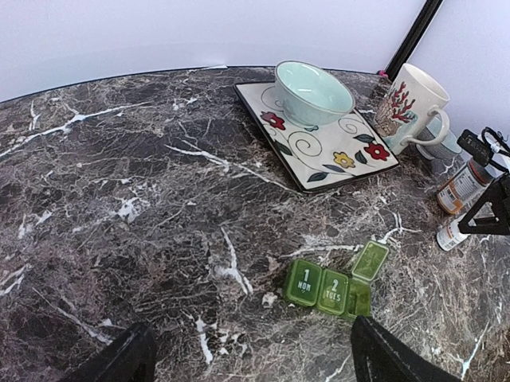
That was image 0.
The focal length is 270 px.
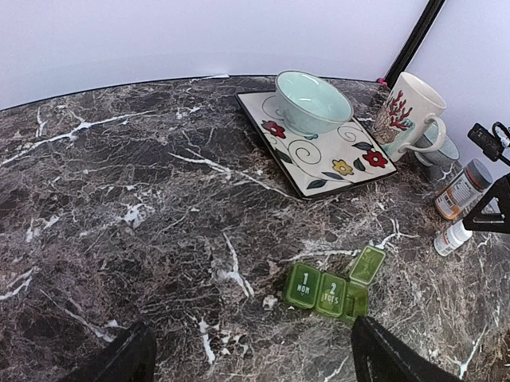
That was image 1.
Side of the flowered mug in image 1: right.
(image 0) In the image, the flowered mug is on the right.
